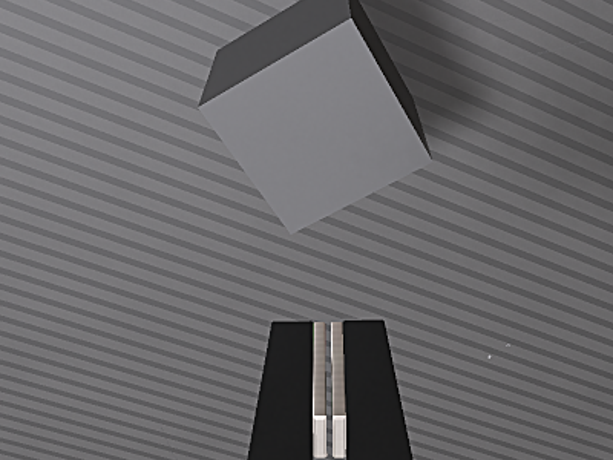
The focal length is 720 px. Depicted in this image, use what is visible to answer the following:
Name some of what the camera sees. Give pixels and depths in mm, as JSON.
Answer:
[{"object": "block", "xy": [314, 108], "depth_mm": 204}]

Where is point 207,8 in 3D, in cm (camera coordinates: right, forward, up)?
(-3.2, 23.8, 7.3)

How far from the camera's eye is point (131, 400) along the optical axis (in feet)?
1.096

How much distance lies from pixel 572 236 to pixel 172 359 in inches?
6.97

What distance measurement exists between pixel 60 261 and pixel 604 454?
271mm

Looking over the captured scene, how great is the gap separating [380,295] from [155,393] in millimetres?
114

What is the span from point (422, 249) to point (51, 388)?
0.584ft

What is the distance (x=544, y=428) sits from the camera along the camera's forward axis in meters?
0.343

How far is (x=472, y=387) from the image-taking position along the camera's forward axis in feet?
1.079

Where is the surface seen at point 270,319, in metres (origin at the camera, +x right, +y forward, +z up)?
(-0.015, 0.308, -0.038)

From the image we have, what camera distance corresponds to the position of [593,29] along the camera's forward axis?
0.241 meters

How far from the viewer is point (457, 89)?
0.828 ft

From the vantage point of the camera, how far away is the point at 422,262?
11.50 inches

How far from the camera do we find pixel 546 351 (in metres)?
0.317

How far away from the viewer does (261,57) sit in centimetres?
20.8
